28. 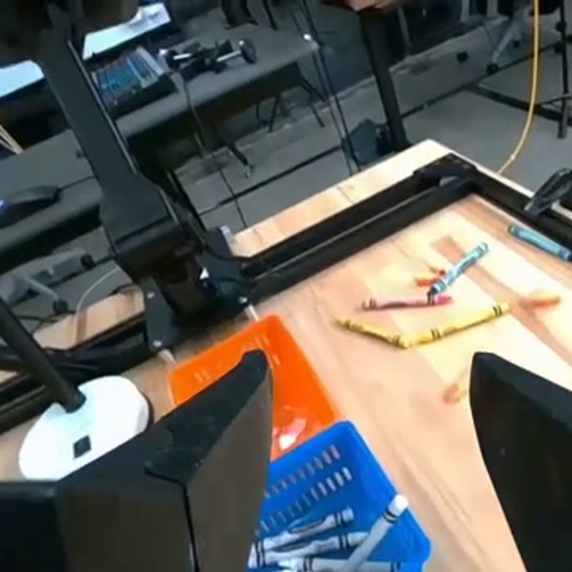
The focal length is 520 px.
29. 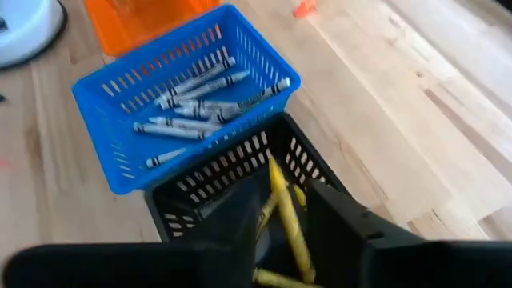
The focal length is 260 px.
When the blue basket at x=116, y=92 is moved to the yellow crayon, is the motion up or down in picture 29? down
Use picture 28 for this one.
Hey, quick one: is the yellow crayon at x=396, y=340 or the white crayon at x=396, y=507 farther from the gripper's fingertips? yellow crayon
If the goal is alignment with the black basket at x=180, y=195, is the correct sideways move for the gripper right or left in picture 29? left
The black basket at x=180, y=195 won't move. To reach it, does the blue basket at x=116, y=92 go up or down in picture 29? down
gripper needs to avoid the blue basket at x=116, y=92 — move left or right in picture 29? right
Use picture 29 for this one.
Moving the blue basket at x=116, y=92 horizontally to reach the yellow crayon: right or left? right
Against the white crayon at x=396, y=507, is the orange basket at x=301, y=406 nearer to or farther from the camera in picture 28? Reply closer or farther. farther
